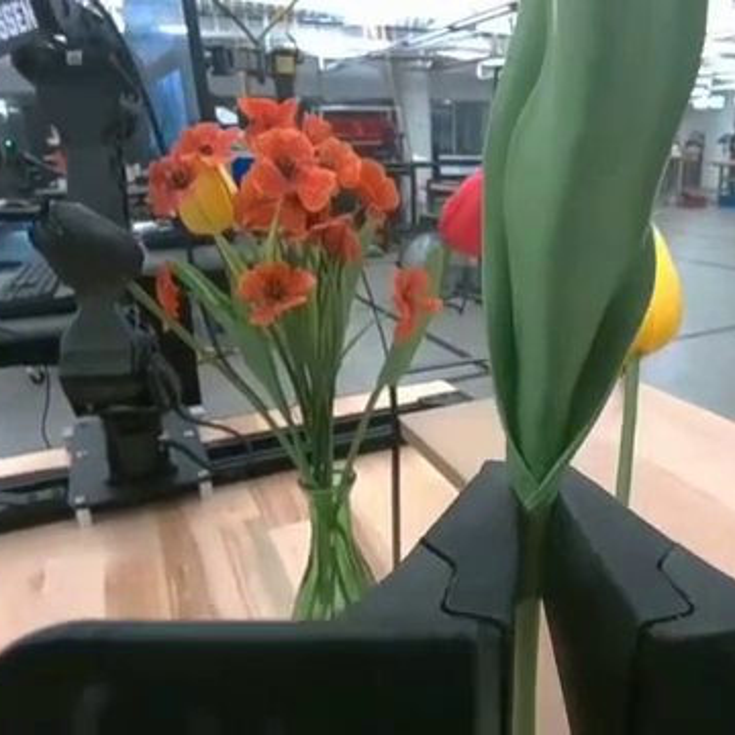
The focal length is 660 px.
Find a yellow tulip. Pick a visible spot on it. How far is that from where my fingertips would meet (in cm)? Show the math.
Where the fingertips would meet: at (525, 482), depth ≈ 10.9 cm
Yellow tulip: at (207, 203), depth ≈ 30.4 cm
Ahead = object depth - fingertip depth = 30.4 - 10.9 = 19.5 cm
Right of the fingertips ≈ -12.7 cm
Down from the fingertips ≈ -9.5 cm
Straight-line distance = sqrt(ahead^2 + right^2 + down^2) = sqrt(19.5^2 + (-12.7)^2 + (-9.5)^2) = 25.1 cm
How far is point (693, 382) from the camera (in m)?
3.317
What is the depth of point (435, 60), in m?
5.009
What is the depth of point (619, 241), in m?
0.091
